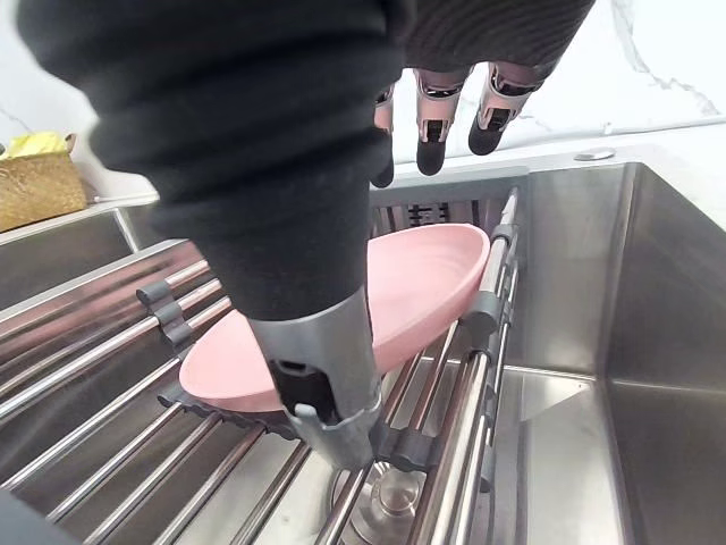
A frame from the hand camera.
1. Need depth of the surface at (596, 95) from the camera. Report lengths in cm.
That's 35.2 cm.
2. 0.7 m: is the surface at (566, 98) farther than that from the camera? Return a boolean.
False
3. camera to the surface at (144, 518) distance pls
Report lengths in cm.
Around 20.1 cm.
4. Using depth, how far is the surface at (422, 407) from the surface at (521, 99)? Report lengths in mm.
About 152 mm.
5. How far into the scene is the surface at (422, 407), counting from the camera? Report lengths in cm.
That's 18.0 cm.
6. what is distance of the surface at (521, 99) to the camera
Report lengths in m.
The camera is 0.149 m from the surface at (521, 99).
